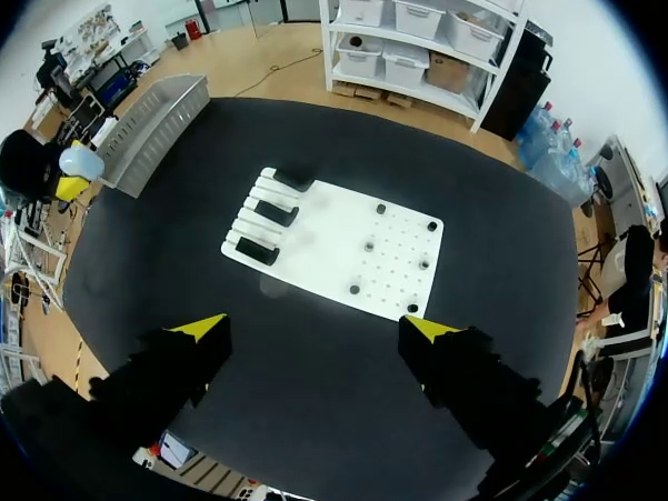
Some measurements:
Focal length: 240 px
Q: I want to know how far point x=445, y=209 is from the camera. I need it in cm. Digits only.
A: 33.7
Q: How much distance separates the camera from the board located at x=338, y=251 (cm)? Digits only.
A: 31.5
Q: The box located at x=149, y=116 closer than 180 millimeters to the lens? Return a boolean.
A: False
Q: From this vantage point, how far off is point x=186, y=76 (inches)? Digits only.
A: 15.2
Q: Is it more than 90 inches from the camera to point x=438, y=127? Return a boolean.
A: False
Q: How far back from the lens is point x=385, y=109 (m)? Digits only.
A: 1.415
